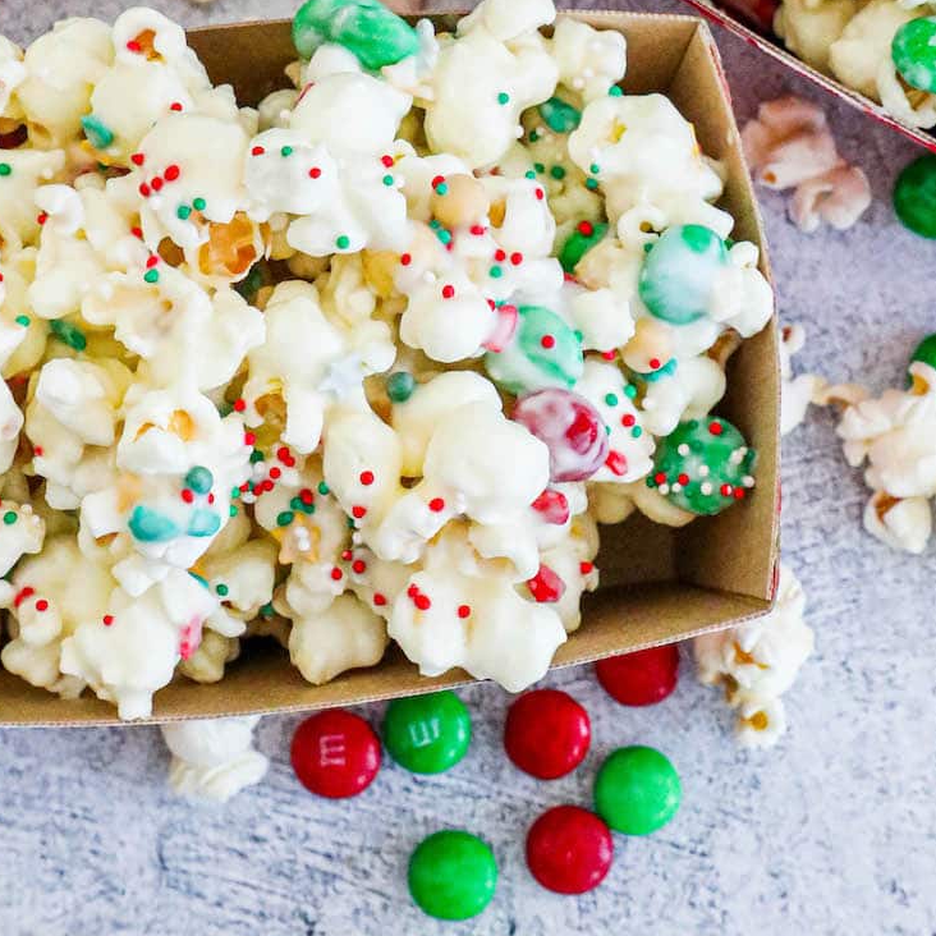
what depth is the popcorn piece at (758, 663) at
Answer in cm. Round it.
50 centimetres.
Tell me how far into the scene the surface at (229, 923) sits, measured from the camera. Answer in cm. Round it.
50 centimetres.
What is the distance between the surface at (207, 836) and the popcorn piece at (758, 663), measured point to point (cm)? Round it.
9 centimetres.
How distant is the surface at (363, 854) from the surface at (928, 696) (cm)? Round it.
9 centimetres.
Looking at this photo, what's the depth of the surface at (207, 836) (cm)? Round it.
51 centimetres.
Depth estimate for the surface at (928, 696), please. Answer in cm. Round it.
51 centimetres.
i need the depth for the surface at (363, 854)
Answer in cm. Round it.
51 centimetres.
